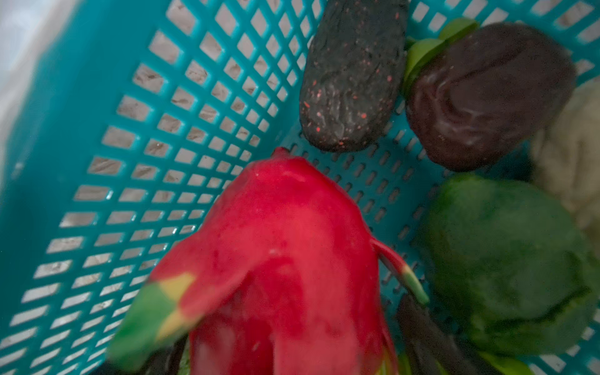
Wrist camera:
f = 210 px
<question>Need the left-right offset of the green fruit seen at (506, 259) wrt the fingertips.</question>
<answer>8.2 centimetres right</answer>
<question>Measure how far the maroon ball seen at (487, 97) is from the gripper's fingertips.</question>
<answer>11.7 centimetres</answer>
<question>To aim straight at the green fruit seen at (506, 259), how far up or down in the end effector's frame should the gripper travel?</question>
<answer>2.8 centimetres up</answer>
